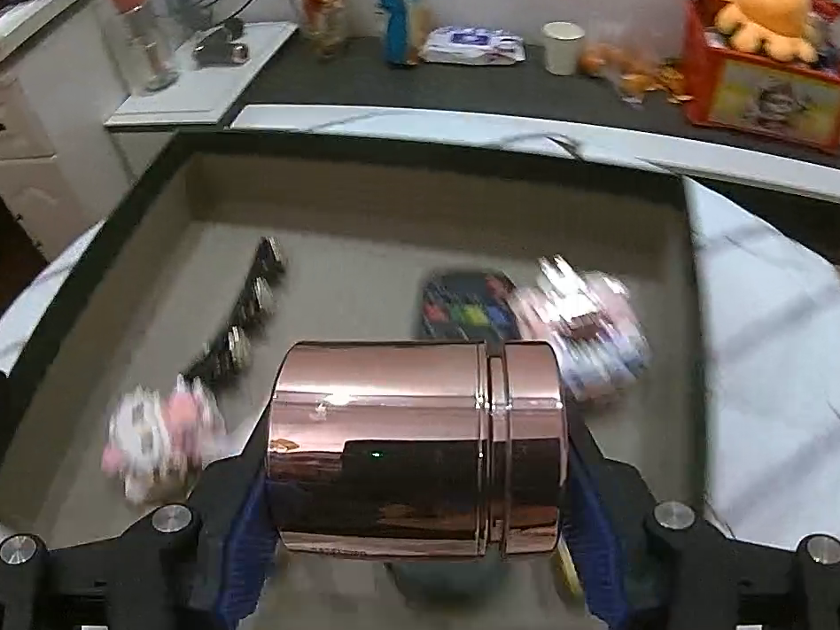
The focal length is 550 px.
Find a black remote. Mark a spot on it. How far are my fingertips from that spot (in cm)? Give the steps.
Where the fingertips would meet: pixel (422, 427), depth ≈ 12.9 cm
Black remote: pixel (464, 304), depth ≈ 24.7 cm
Forward = object depth - fingertip depth = 24.7 - 12.9 = 11.8 cm
Right of the fingertips ≈ 2.0 cm
Down from the fingertips ≈ -2.4 cm
Distance = √(forward² + right² + down²) = √(11.8² + 2.0² + (-2.4)²) = 12.2 cm
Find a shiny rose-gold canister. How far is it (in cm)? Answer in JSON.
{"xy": [416, 450], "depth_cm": 8.8}
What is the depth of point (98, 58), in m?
0.909
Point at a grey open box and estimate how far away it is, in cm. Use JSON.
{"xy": [217, 193], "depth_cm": 31.2}
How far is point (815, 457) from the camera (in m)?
0.191
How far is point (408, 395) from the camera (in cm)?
9.3
